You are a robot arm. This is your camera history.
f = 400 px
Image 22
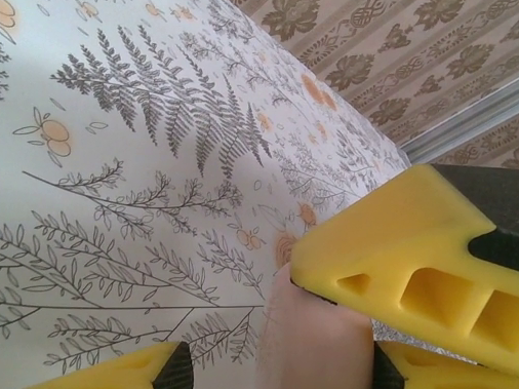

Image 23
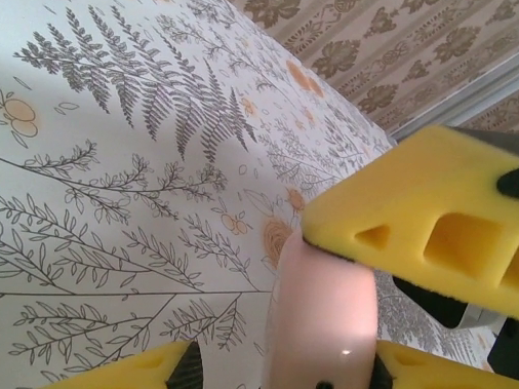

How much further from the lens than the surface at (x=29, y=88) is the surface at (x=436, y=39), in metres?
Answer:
0.419 m
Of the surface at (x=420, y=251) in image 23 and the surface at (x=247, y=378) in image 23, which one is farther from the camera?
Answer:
the surface at (x=247, y=378) in image 23
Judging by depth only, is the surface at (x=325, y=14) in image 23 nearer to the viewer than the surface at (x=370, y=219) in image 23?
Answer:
no
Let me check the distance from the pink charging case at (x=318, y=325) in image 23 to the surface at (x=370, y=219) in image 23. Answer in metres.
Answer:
0.021 m
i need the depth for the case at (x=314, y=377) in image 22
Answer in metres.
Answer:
0.077 m
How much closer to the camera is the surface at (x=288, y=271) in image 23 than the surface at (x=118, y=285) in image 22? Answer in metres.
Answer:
0.069 m
